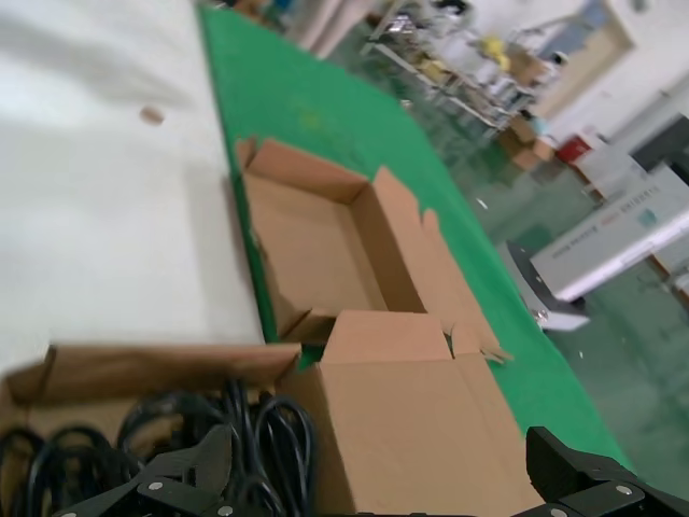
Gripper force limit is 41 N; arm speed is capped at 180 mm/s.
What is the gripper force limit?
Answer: The gripper force limit is 41 N.
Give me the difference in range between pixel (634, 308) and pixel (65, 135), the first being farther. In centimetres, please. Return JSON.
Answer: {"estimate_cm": 395.6}
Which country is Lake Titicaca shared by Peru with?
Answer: Peru shares Lake Titicaca with Bolivia.
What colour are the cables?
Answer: Black
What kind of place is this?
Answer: A workshop or lab
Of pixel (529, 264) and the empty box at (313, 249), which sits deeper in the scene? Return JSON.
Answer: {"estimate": "pixel (529, 264)"}
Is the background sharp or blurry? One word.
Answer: Blurry
